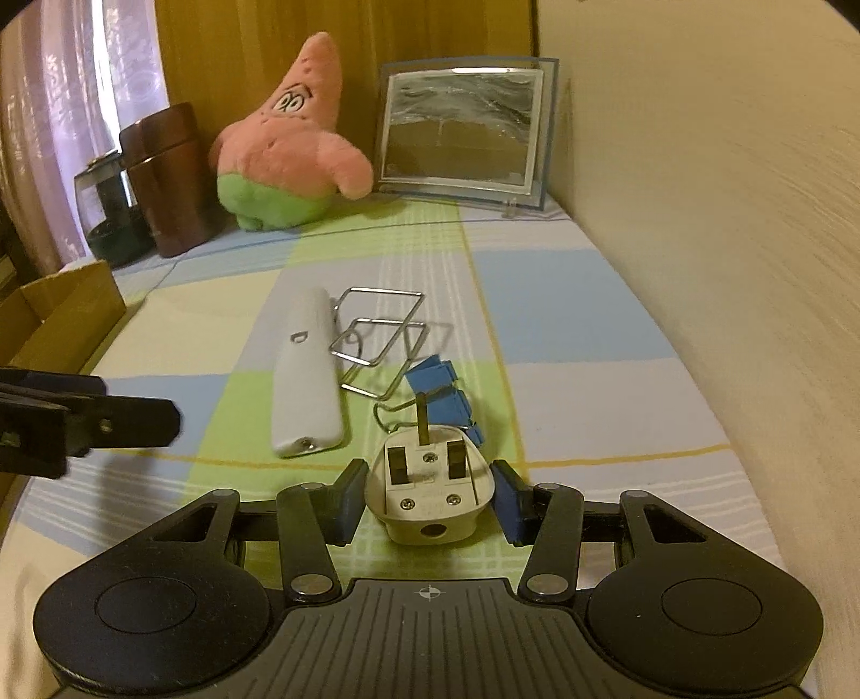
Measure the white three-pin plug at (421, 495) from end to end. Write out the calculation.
Physical size: about 4.4 cm
Endpoints: (390, 537), (467, 435)
Size in the image = sqrt((467 - 390)^2 + (537 - 435)^2) = 128 px
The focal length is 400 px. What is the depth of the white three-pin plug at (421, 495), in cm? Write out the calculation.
Depth = focal length * physical size / size in the image = 400 * 4.4 / 128 = 13.8 cm
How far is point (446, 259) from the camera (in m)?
0.33
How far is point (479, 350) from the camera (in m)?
0.24
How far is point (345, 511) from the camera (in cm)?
10.0
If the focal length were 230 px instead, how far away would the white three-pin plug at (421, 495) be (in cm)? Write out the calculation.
Depth = focal length * physical size / size in the image = 230 * 4.4 / 128 = 7.9 cm
